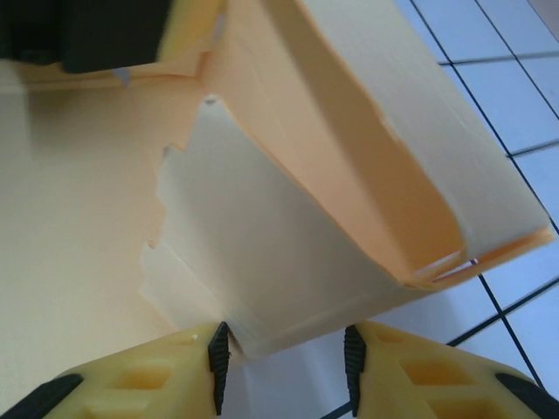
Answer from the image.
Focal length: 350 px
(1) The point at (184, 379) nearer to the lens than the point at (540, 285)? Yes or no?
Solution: yes
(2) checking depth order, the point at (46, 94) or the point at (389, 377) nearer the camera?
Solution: point at (389, 377)
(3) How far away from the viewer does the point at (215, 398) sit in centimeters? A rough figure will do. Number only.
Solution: 8
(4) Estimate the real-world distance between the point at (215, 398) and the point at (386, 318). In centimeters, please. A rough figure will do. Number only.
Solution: 14
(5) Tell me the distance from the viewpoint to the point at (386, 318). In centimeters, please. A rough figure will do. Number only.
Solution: 19
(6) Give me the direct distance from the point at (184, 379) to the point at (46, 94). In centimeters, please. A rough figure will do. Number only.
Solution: 18
